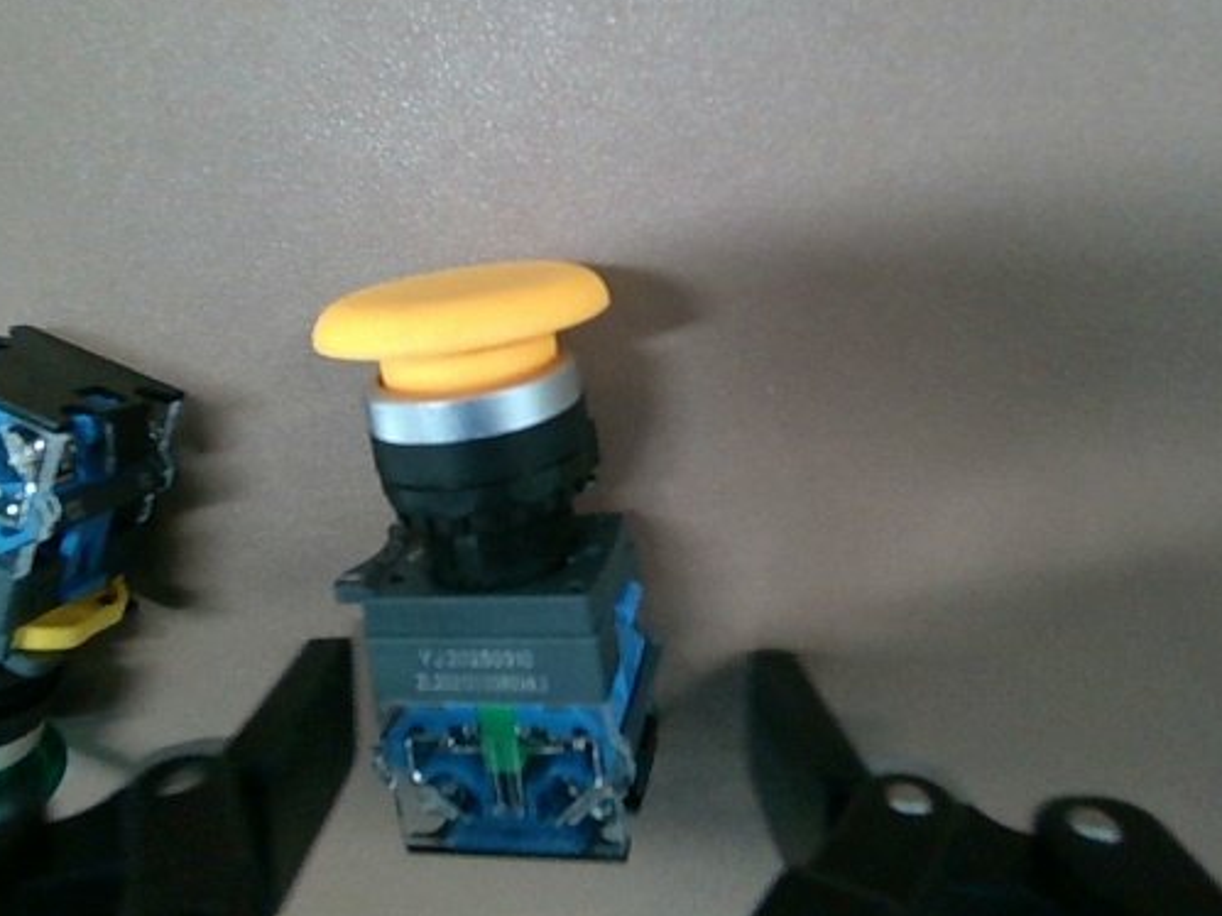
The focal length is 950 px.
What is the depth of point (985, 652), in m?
0.140
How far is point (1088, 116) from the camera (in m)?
0.126
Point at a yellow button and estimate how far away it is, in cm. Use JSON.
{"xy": [454, 334], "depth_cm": 11.7}
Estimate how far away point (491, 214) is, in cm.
14.4
